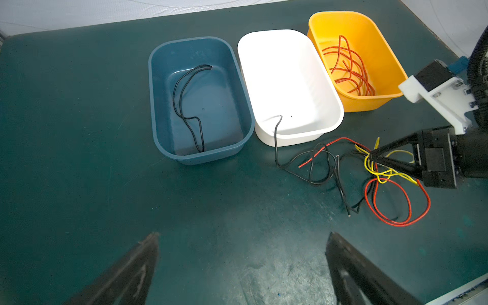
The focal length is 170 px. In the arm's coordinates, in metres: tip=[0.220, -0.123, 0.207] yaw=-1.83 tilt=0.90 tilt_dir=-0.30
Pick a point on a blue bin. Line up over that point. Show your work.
Blue bin: pixel (216, 97)
Spot straight below the gripper: (232, 236)
Error right in the picture ≈ -0.039 m
Error up in the picture ≈ 0.253 m
Picture right, in the arm's axes = (cos(yaw), sin(yaw)) = (cos(-1.83), sin(-1.83)) = (-0.256, -0.967)
Picture up, in the arm's axes = (-sin(yaw), cos(yaw)) = (0.967, -0.256)
Move = error right * picture right + error up * picture up = -0.039 * (-0.256, -0.967) + 0.253 * (0.967, -0.256) = (0.255, -0.027) m
Target = tip + move = (0.220, -0.123) + (0.255, -0.027) = (0.475, -0.150) m
Distance to move = sqrt(0.255^2 + (-0.027)^2) = 0.256 m
Already lined up (within 0.02 m)? 0.256 >= 0.02, so no
